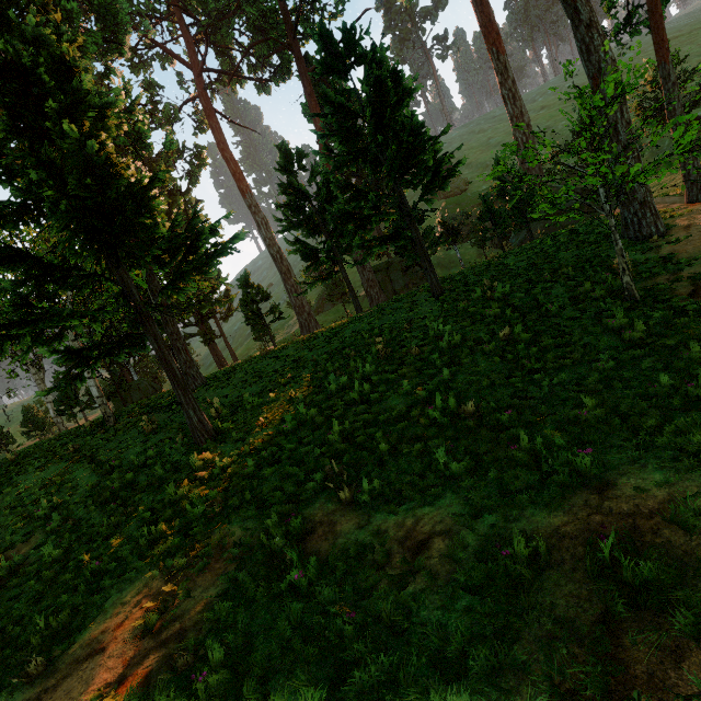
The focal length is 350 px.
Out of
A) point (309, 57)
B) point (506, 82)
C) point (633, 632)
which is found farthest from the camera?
point (309, 57)

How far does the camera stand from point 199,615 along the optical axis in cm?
494

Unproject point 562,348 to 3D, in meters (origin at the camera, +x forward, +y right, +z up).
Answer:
(8.19, 4.95, 0.04)

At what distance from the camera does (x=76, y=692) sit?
4.47 meters

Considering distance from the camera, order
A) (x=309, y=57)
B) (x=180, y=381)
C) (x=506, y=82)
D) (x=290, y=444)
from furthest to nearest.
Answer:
(x=309, y=57), (x=506, y=82), (x=180, y=381), (x=290, y=444)

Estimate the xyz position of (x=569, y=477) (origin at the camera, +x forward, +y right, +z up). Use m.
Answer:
(4.59, 2.86, -1.66)

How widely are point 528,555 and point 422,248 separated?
1288 cm

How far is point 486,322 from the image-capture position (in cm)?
1094

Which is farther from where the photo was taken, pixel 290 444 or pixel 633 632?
pixel 290 444

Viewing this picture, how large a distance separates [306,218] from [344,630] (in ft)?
72.4

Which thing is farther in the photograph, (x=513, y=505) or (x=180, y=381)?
(x=180, y=381)

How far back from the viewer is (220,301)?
27.1 m

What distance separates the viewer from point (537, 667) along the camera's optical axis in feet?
8.94

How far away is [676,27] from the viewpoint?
63875 millimetres

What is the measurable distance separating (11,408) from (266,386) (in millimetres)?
88773

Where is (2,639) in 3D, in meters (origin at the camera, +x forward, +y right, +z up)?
(6.31, -6.26, -5.19)

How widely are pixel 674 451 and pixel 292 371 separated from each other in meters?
12.2

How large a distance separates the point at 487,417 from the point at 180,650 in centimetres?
584

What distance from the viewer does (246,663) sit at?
3.79m

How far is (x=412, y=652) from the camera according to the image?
3232 millimetres

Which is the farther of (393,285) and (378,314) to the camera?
(393,285)

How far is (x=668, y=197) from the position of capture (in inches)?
757

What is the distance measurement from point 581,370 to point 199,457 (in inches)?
375
